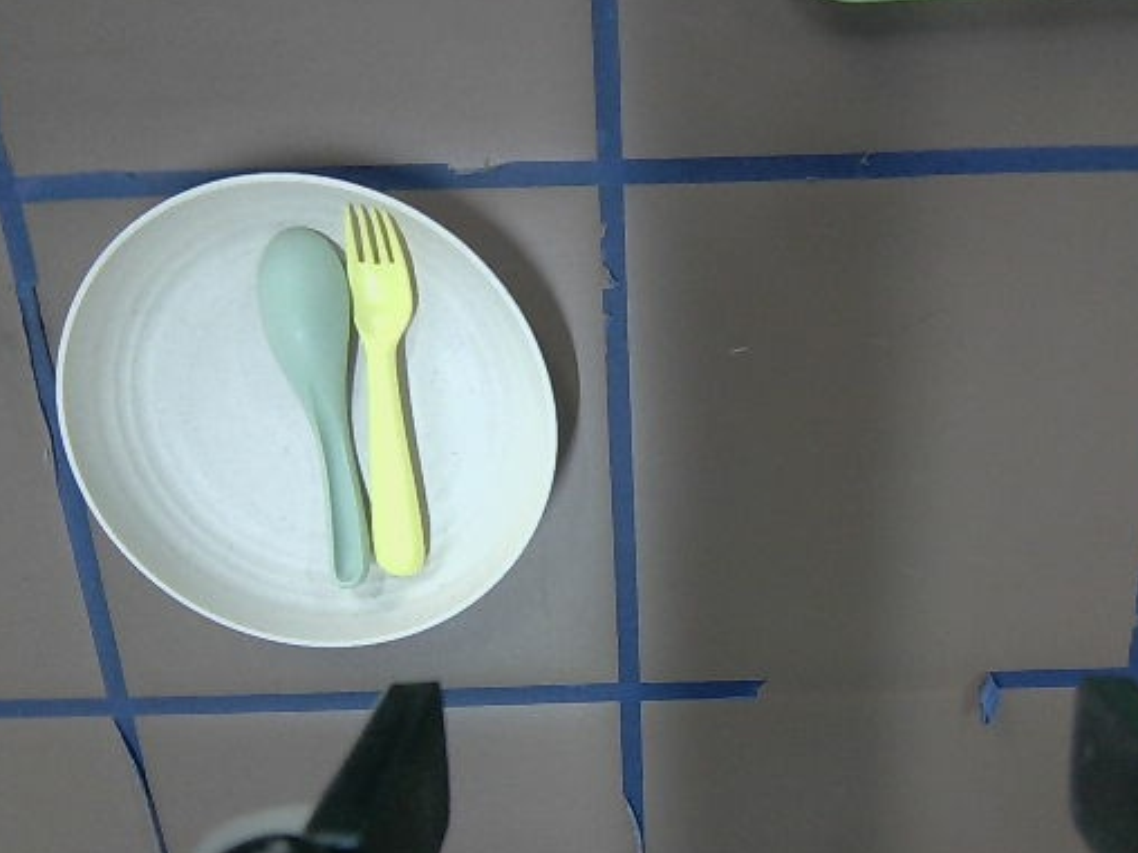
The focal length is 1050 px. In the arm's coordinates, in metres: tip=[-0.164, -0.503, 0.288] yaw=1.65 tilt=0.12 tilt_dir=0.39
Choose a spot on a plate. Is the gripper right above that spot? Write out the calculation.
Plate: at (193, 457)
Where the gripper would land: (698, 324)
Error right in the image ≈ -0.217 m
Error up in the image ≈ -0.052 m
Image right, in the arm's axes = (cos(yaw), sin(yaw)) = (cos(1.65), sin(1.65)) = (-0.079, 0.997)
Image up, in the arm's axes = (-sin(yaw), cos(yaw)) = (-0.997, -0.079)
Move = error right × image right + error up × image up = -0.217 × (-0.079, 0.997) + (-0.052) × (-0.997, -0.079) = (0.069, -0.212) m
Goal = tip + move = (-0.164, -0.503) + (0.069, -0.212) = (-0.095, -0.715) m
Length of the move = √(0.069² + (-0.212)²) = 0.223 m
Lined up (within 0.02 m)? 0.223 ≥ 0.02, so no
